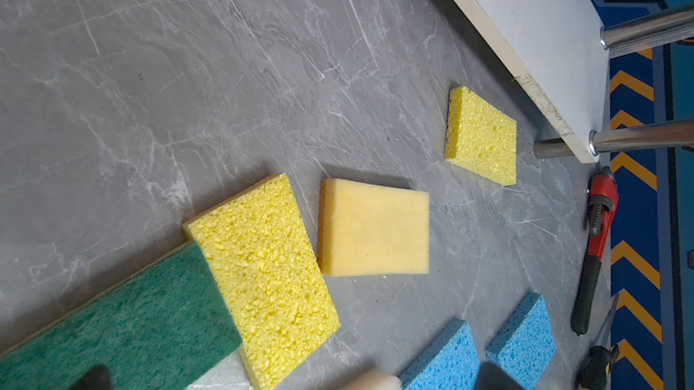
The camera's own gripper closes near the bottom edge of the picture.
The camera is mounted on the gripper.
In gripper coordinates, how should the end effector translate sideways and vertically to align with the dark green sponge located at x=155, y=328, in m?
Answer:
Move 0.08 m left and 0.07 m down.
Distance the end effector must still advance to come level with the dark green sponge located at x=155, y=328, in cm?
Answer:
Roughly 8 cm ahead of the tips.
